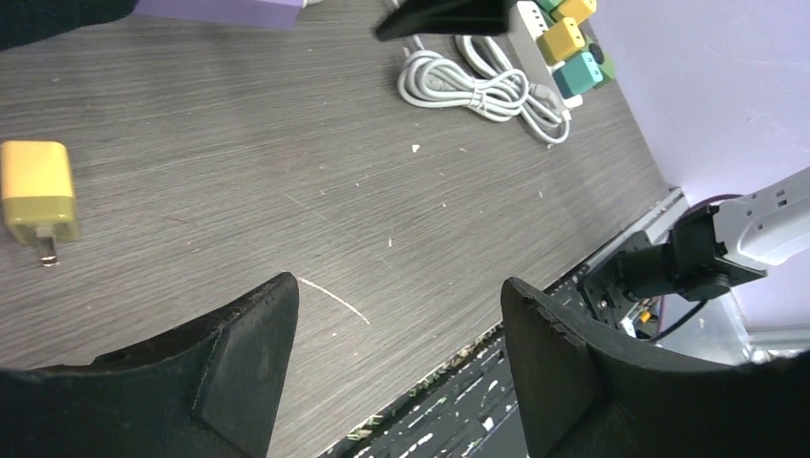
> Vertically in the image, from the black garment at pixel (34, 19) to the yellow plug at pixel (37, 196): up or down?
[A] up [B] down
B
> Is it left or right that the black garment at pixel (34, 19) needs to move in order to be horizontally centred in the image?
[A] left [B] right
B
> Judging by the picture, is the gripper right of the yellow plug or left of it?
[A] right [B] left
A
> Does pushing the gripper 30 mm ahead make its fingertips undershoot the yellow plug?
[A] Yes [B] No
A
